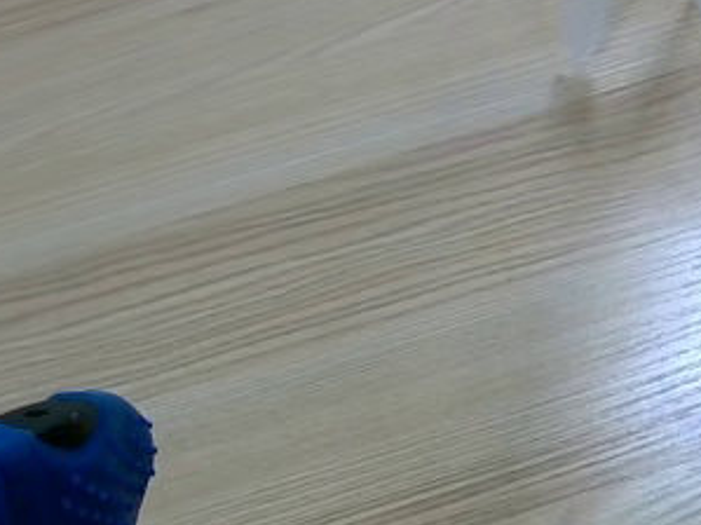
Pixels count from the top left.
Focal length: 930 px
The photo places the surface at (207, 362) at a depth of 33.6 centimeters.
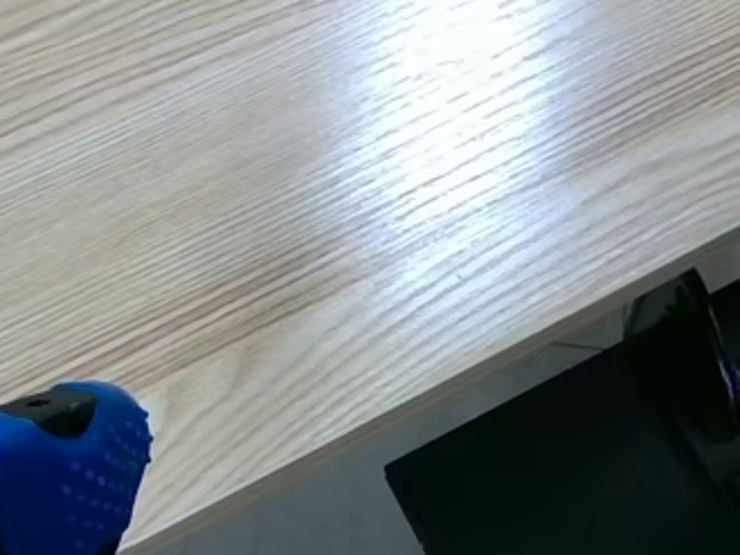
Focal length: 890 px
The photo places the surface at (100, 284) at a depth of 25.3 centimeters.
